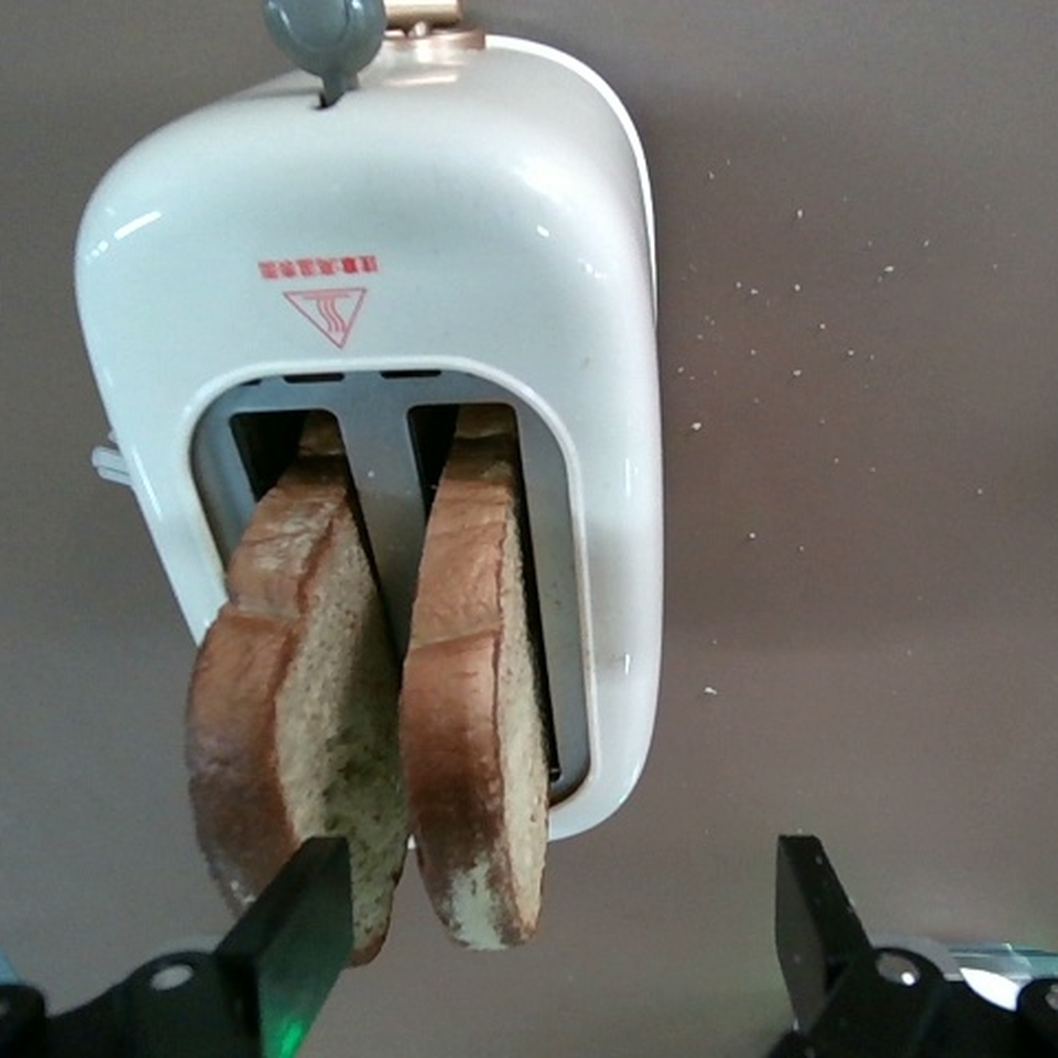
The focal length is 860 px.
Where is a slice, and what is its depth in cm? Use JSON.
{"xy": [470, 699], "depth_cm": 16.2}
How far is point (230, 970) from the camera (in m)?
0.114
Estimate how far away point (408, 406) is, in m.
0.194
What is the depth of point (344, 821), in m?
0.196
